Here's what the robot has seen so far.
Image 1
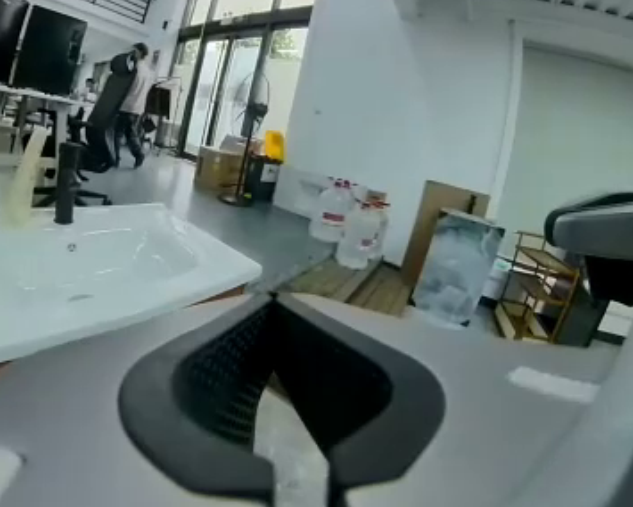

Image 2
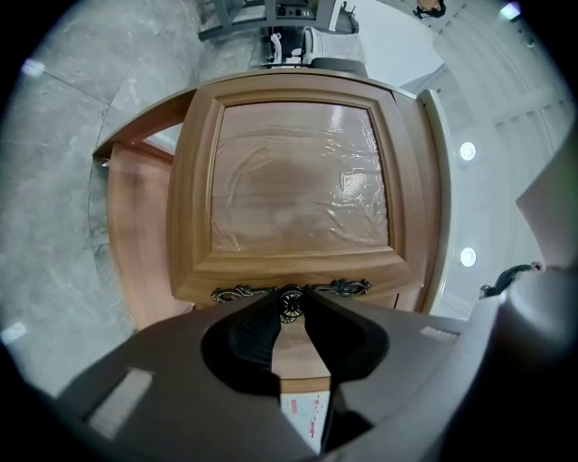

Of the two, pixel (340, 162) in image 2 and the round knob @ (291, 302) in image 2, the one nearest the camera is the round knob @ (291, 302) in image 2.
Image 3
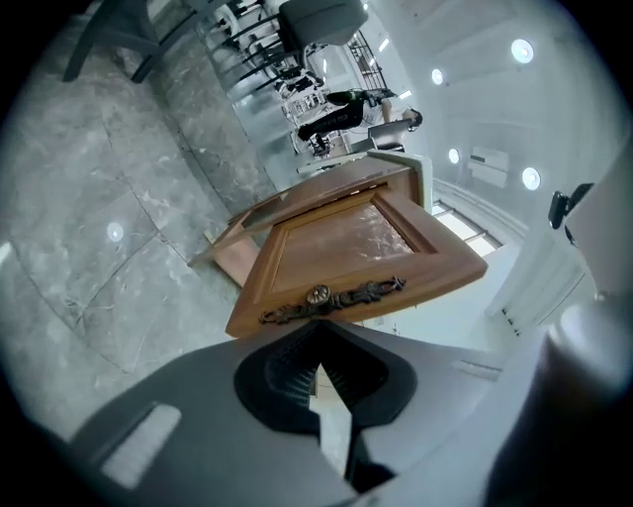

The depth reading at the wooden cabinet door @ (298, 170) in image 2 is 0.14 metres.
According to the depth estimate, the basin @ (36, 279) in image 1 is 0.28 metres from the camera.
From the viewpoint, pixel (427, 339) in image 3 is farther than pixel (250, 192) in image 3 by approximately 1.39 metres.
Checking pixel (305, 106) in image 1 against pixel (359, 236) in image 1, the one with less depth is pixel (359, 236) in image 1.
